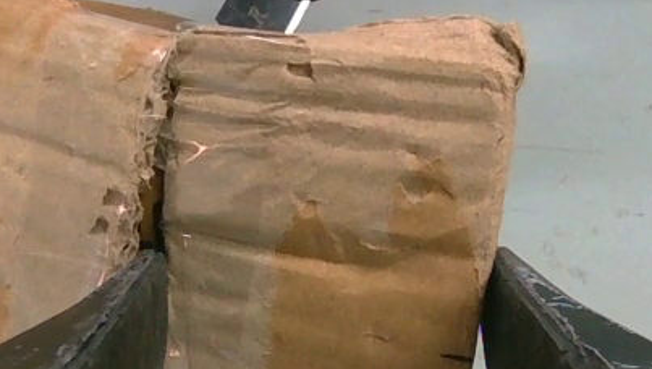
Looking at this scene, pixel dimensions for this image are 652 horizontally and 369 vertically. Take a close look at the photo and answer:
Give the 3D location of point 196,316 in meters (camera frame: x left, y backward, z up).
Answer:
(0.025, -0.134, -0.025)

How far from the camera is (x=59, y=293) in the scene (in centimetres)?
14.1

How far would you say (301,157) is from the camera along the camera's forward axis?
128 millimetres

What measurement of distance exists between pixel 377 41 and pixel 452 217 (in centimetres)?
3.4

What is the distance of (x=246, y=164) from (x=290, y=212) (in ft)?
0.040

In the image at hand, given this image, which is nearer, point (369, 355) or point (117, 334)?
point (117, 334)

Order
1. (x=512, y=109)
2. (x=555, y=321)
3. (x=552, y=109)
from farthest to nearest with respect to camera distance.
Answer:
1. (x=552, y=109)
2. (x=512, y=109)
3. (x=555, y=321)

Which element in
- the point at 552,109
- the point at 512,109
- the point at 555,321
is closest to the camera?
the point at 555,321

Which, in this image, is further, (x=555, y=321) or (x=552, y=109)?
(x=552, y=109)

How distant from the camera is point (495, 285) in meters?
0.128

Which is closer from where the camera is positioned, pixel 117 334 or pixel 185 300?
pixel 117 334

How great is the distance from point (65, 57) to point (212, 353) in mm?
66

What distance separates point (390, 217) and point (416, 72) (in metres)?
0.026

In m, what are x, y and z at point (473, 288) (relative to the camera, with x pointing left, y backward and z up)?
(-0.026, -0.123, -0.019)

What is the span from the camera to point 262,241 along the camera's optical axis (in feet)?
0.427

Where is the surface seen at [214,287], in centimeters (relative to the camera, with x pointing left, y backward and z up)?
(2.1, -13.3, -2.0)

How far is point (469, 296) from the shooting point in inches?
4.85

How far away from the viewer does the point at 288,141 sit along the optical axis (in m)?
0.128

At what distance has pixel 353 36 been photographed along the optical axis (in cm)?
12.8

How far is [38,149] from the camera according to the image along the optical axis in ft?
0.467

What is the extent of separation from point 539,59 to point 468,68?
1.136 feet

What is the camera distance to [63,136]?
140 mm

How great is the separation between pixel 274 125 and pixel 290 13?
0.028m
